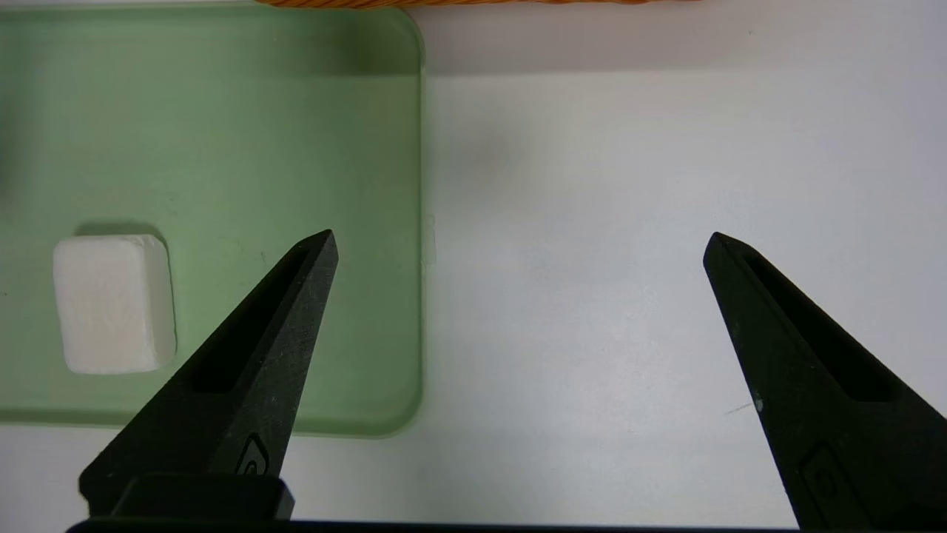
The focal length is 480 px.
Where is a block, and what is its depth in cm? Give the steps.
Location: (112, 303)
Edge pixels: (108, 235), (121, 374)
Size in pixels = √((121 - 108)² + (374 - 235)²) = 140 px
Real size ≈ 8.6 cm
Depth = focal length × real size / size in pixels = 480 × 8.6 / 140 = 29.5 cm
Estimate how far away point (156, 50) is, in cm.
30.5
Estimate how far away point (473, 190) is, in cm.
30.2
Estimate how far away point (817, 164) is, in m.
0.288
